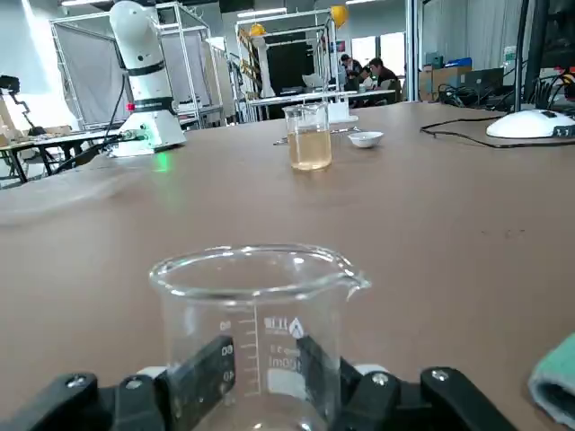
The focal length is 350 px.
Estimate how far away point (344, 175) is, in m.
0.51
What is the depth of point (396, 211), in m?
0.35
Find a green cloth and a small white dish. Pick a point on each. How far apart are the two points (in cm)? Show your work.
Green cloth: pixel (552, 382), depth ≈ 13.0 cm
Small white dish: pixel (364, 139), depth ≈ 66.5 cm
Difference across the image ≈ 21.5 cm
Depth difference = 66.5 - 13.0 = 53.5 cm
Straight-line distance = √(difference across the image² + depth difference²) = √(21.5² + 53.5²) = 57.7 cm
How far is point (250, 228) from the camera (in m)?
0.35
